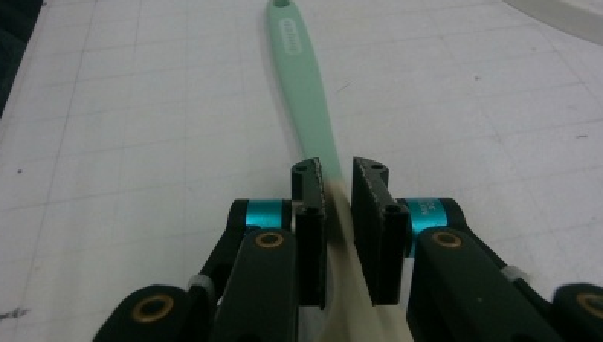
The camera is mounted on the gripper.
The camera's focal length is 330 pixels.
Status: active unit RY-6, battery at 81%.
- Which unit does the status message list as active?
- The active unit is RY-6.
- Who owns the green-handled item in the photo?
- The photo doesn't show who owns it, so I can't tell.
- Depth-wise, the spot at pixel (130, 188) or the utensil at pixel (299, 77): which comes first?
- The nearer one is the spot at pixel (130, 188).
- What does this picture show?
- A black robotic gripper with teal accents is positioned around a utensil with a mint-green handle lying on a white surface marked with faint grid lines.
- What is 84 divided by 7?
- 84 divided by 7 is 12.
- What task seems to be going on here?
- The gripper appears to be lining up to grasp the utensil.
